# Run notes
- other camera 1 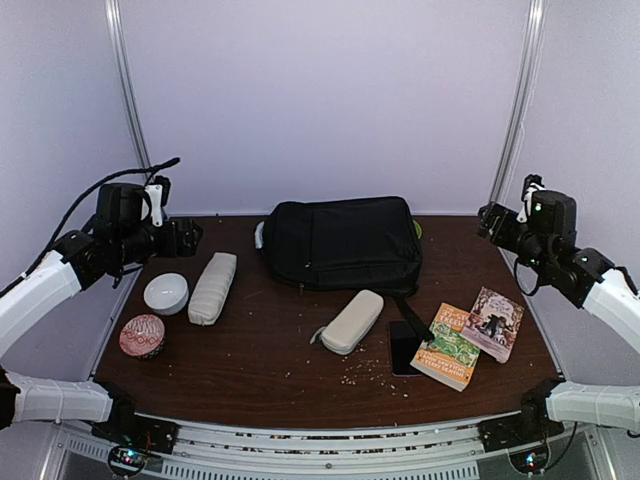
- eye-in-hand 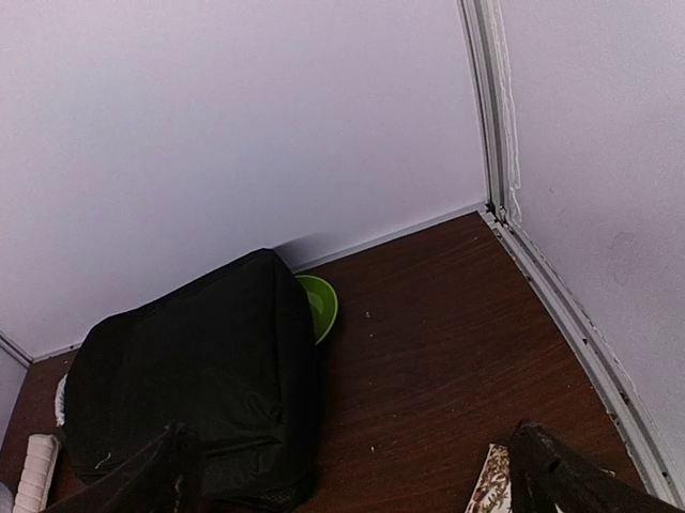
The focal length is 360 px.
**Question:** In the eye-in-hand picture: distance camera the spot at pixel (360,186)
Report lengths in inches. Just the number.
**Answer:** 21.4

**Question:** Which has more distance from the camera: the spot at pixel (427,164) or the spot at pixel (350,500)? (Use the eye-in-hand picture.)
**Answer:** spot at pixel (427,164)

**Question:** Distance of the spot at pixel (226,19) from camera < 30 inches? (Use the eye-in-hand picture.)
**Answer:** yep

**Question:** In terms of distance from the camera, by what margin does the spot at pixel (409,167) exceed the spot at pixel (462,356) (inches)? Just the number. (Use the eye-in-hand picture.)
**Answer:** 5.4

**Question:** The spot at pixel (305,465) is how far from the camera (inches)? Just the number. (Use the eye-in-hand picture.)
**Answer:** 12.8

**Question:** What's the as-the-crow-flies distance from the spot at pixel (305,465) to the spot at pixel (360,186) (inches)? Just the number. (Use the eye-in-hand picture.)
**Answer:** 15.3

